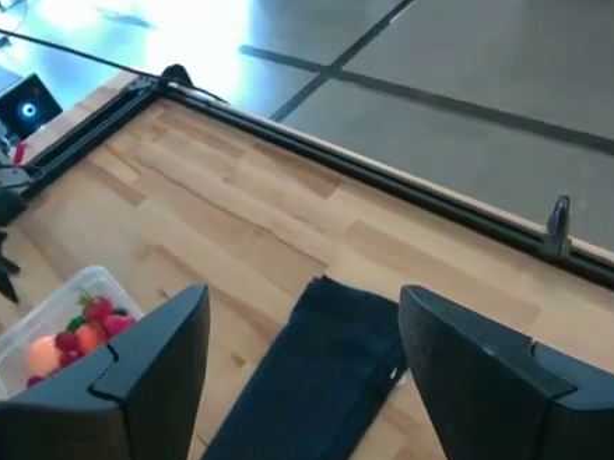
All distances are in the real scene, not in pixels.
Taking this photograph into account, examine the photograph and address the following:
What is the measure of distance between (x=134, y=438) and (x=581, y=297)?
496 millimetres

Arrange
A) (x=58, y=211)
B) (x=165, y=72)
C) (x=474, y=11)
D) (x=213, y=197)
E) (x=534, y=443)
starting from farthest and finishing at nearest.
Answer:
(x=474, y=11)
(x=165, y=72)
(x=58, y=211)
(x=213, y=197)
(x=534, y=443)

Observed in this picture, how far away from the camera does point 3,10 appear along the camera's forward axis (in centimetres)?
425.2

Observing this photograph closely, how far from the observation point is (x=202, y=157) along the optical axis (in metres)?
0.720

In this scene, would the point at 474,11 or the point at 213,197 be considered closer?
the point at 213,197

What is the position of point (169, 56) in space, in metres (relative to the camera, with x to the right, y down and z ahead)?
(-0.874, -1.105, 2.828)

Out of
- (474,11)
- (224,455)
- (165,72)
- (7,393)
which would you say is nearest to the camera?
(224,455)

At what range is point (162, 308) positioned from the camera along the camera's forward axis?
0.087 m

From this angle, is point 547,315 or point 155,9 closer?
point 547,315

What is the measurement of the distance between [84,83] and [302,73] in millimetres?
1522

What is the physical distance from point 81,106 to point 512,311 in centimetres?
85.3

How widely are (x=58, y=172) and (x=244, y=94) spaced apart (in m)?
1.731

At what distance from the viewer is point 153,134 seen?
0.792m

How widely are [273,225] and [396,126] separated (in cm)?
151.2

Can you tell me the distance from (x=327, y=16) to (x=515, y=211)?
1.742 meters

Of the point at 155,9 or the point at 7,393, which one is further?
the point at 155,9

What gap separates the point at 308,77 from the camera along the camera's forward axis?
2.347m

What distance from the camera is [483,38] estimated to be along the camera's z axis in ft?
7.345

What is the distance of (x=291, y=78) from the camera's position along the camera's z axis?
7.778 feet

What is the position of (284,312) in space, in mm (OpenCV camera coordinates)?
(-26, 93, 516)

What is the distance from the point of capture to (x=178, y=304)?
0.090 meters

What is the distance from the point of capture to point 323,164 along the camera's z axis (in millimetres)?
649

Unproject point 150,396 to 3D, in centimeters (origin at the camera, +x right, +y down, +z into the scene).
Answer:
(-2.2, 2.3, 6.2)
